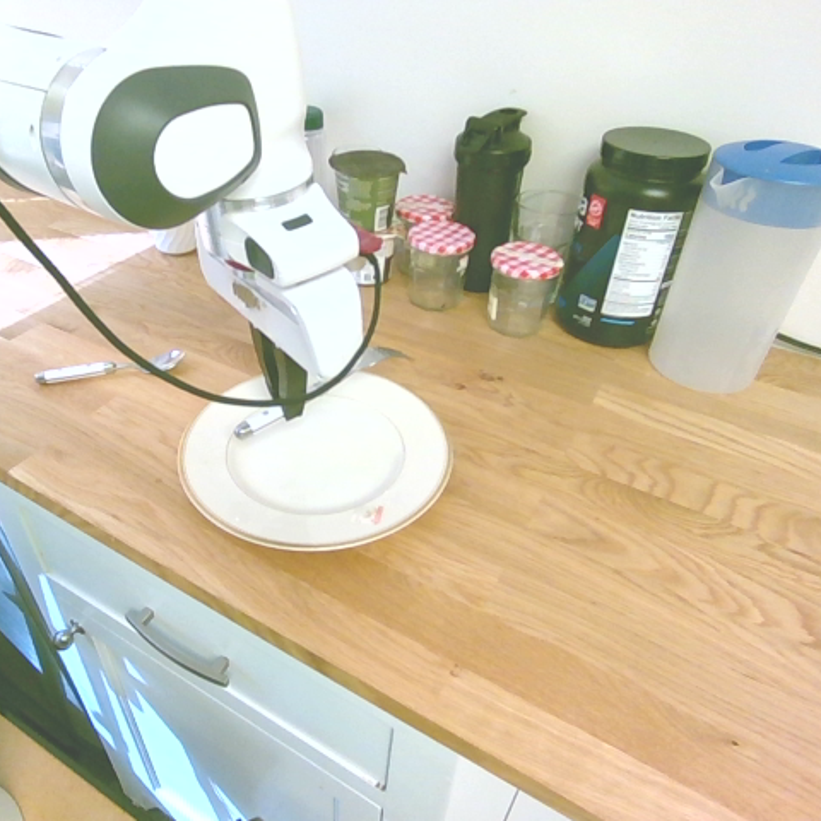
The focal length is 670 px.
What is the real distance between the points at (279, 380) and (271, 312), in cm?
8.2
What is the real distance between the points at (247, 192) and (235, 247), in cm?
3.9
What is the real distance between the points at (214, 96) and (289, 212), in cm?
11.1
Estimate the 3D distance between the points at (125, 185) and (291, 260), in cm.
11.5
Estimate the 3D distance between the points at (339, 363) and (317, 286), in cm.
5.9
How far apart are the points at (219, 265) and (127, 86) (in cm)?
23.0
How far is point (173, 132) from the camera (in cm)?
34.3
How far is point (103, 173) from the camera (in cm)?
35.3
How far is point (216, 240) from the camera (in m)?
0.475
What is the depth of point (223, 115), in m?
0.363
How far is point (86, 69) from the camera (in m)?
0.351
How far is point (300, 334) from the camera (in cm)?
48.2
